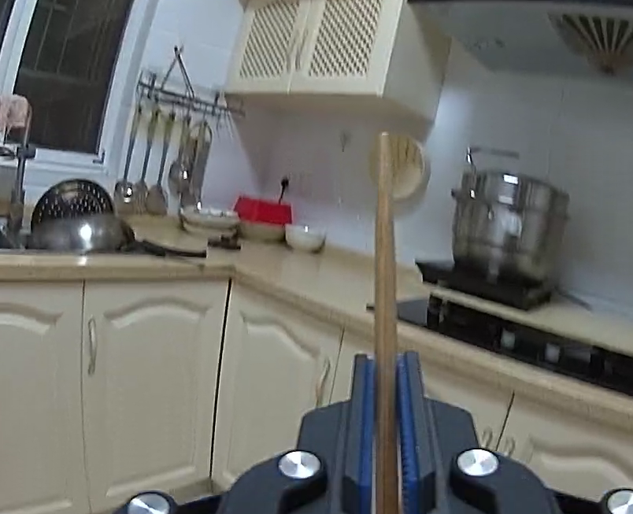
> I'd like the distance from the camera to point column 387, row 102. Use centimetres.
138.1 cm.
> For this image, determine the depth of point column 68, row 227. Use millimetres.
1124 mm.
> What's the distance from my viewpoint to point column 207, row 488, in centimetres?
142.5 cm.
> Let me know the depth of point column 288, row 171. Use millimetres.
1974 mm.
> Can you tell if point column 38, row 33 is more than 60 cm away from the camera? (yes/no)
Yes.
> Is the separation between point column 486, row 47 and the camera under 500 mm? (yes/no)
No.
